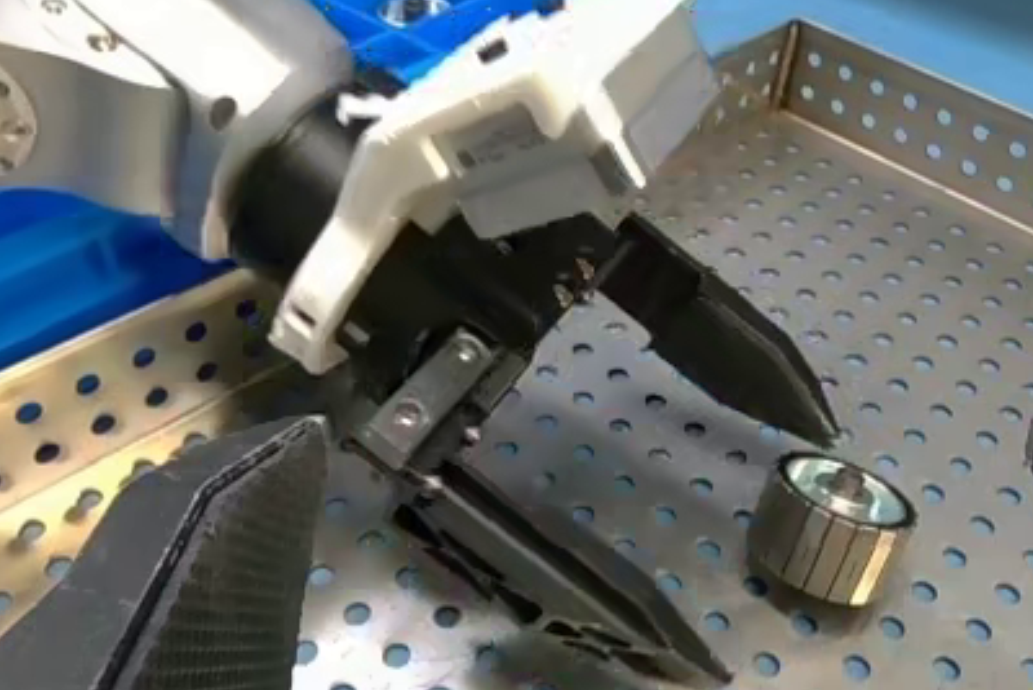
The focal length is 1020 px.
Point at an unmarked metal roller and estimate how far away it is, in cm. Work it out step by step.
Location: (827, 528)
Endpoints: (763, 496), (890, 560)
Apparent size = sqrt((890 - 763)**2 + (560 - 496)**2) = 142 px
Real size ~ 3.1 cm
Depth = focal length * real size / apparent size = 1020 * 3.1 / 142 = 22.3 cm
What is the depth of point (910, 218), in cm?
36.7
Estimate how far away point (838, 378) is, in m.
0.300
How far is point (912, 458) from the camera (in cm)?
27.8
